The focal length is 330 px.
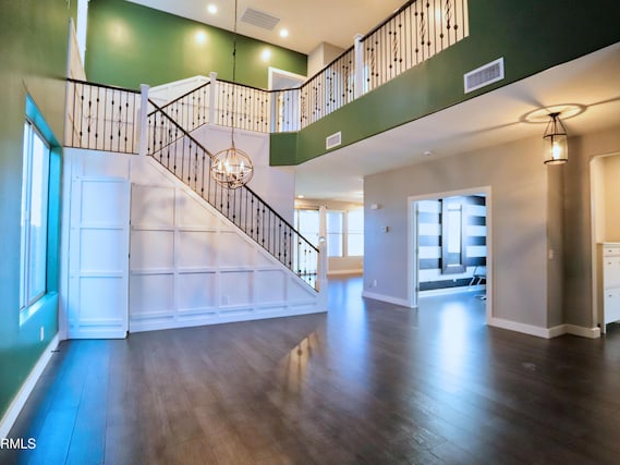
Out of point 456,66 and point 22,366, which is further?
point 456,66

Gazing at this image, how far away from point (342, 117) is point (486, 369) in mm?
3941

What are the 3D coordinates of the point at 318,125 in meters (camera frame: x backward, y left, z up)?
(-5.82, -0.15, 1.90)

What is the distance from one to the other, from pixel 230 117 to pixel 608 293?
25.2ft

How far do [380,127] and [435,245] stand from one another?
4541 millimetres

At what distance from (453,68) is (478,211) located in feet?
20.7

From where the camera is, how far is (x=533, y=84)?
10.0ft

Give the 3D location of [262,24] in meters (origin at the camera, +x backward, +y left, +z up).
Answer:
(-7.79, 1.15, 4.97)

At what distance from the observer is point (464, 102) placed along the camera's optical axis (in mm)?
3482

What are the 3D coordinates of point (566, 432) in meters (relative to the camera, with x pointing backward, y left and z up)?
(-2.26, -1.75, -1.37)

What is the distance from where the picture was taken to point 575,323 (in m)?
4.71

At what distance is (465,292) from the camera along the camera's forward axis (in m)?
8.31

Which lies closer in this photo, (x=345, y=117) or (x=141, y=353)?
(x=141, y=353)

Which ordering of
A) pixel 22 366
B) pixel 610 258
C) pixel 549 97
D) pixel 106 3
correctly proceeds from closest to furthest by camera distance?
pixel 22 366 → pixel 549 97 → pixel 610 258 → pixel 106 3

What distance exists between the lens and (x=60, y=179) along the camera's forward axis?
4169mm

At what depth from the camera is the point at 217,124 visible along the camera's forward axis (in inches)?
257

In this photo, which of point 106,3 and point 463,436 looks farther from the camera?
point 106,3

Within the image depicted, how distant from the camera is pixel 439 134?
4.54 metres

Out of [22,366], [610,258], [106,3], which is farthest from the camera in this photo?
[106,3]

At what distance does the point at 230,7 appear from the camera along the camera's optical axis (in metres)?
7.30

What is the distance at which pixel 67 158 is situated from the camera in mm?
4274

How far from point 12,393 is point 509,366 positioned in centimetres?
440

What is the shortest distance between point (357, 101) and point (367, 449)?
436 centimetres
